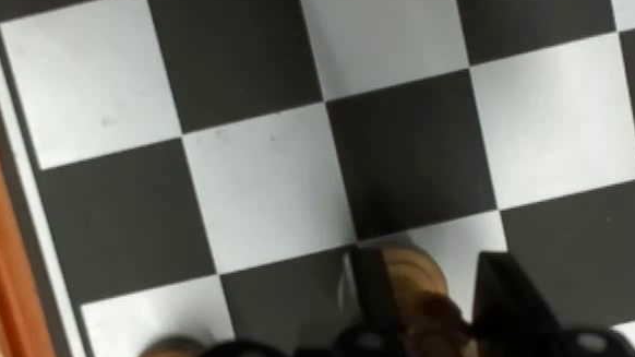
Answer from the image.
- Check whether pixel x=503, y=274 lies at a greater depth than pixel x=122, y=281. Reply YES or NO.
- NO
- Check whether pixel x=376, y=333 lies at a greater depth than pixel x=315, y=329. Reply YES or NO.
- NO
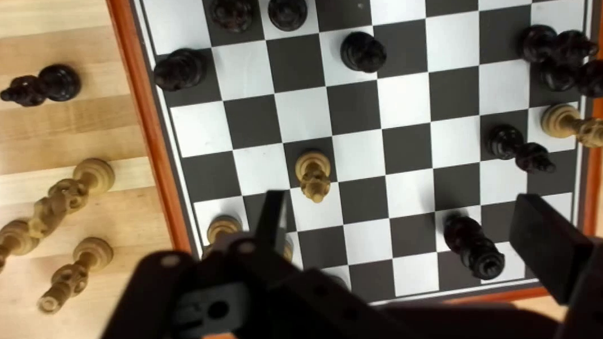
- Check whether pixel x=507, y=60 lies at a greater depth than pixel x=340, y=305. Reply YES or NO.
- YES
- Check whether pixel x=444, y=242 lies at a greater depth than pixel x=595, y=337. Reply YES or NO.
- YES
